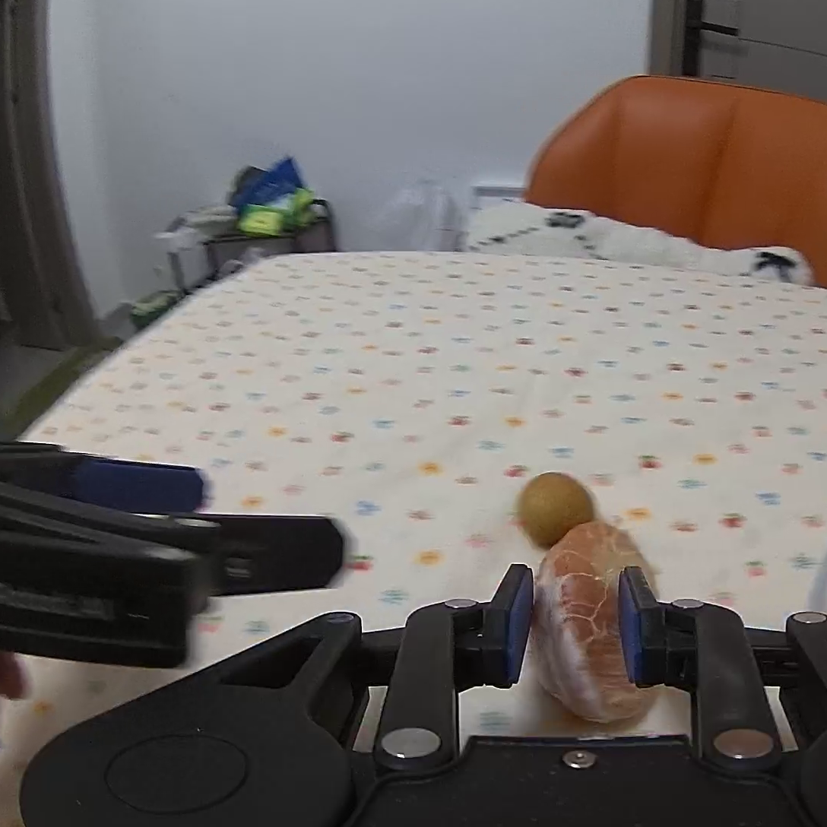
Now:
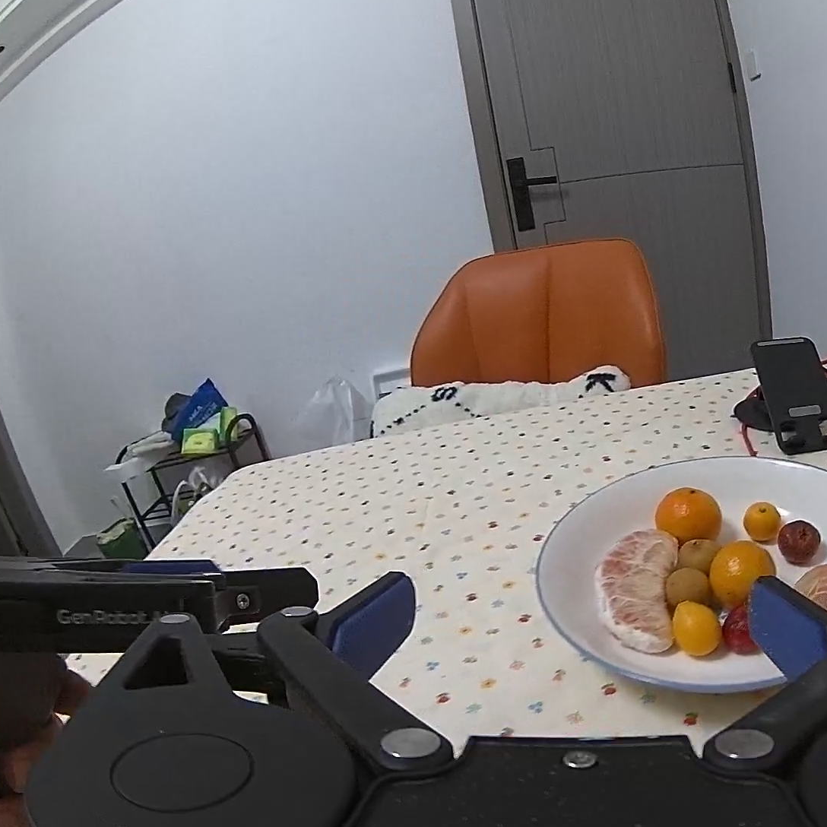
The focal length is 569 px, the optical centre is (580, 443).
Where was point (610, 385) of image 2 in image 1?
[788, 273]
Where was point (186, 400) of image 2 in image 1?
[260, 175]
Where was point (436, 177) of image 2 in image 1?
out of view
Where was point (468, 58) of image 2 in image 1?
out of view
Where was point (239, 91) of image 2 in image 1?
out of view
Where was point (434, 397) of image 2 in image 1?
[551, 221]
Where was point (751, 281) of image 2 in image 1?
out of view
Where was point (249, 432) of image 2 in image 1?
[321, 219]
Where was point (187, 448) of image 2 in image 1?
[247, 226]
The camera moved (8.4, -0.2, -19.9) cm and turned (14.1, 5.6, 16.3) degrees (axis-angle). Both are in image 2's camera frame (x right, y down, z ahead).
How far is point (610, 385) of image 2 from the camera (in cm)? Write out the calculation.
Match in image 1: (788, 273)
Lens distortion: too large to triangulate
Estimated depth ≈ 82.6 cm
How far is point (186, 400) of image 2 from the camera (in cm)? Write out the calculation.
Match in image 1: (260, 175)
Lens distortion: too large to triangulate
Estimated depth ≈ 175.4 cm
